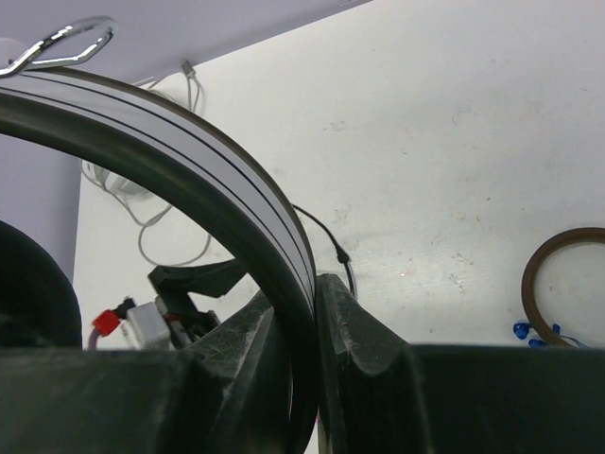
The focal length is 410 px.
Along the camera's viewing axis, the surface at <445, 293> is 0.528 metres out.
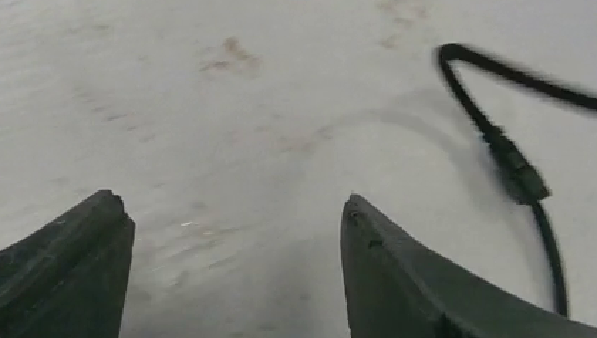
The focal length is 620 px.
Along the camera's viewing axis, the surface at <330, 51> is 0.215 metres out.
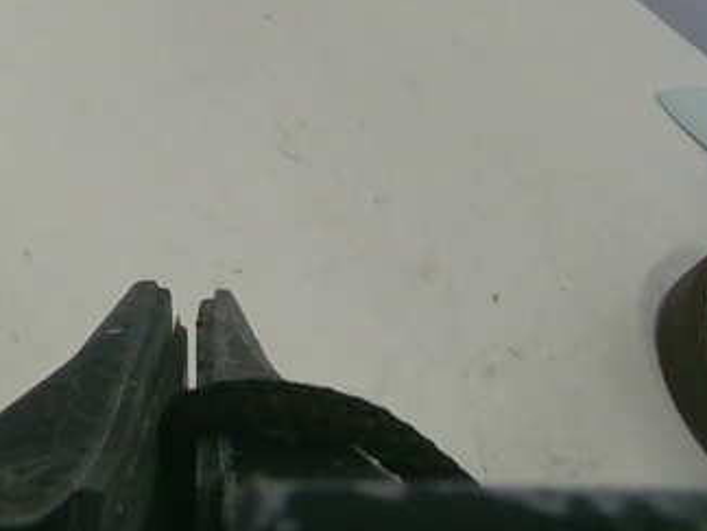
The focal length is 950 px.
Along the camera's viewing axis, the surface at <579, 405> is 0.461 metres out.
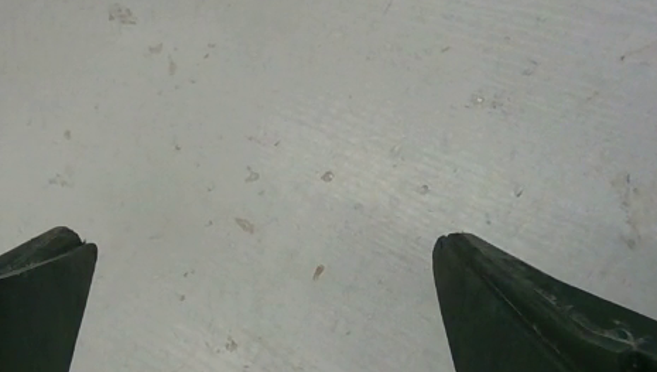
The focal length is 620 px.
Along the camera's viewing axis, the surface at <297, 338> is 0.269 metres out.
